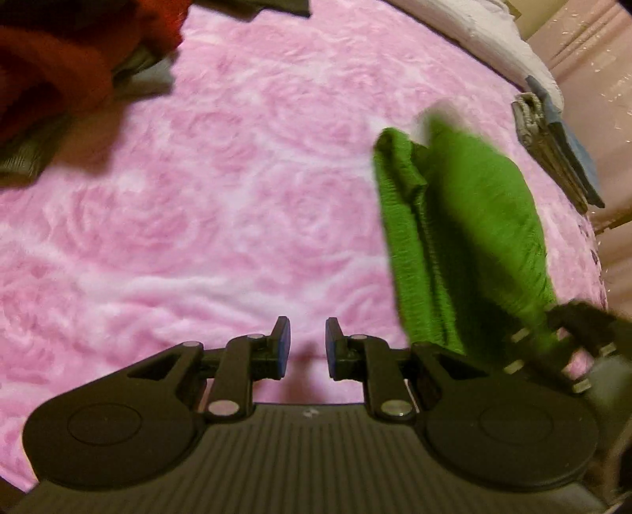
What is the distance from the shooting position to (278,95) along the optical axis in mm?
284

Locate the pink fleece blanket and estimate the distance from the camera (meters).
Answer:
[237,178], 0.234 meters

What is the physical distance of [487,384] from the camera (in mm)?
62

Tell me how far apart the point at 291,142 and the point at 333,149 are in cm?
4.5

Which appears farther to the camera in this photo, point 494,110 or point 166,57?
point 494,110

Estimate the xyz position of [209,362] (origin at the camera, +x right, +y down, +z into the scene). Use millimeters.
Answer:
(-34, 37, 90)

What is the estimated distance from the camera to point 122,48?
0.15m

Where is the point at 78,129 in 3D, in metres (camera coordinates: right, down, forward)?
(-0.212, -0.112, 0.188)

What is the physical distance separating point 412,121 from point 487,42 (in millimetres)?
576

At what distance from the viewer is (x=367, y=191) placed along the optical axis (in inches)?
11.12

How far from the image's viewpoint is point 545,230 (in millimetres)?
425

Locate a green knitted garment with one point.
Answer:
[466,233]

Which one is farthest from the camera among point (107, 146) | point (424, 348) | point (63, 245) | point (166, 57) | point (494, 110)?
point (494, 110)

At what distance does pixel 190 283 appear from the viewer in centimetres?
18.9

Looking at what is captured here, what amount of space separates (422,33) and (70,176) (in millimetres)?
737

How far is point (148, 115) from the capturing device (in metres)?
0.22

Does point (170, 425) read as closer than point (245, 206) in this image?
Yes

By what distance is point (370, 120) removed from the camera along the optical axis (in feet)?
1.06

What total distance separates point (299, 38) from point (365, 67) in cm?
10.6
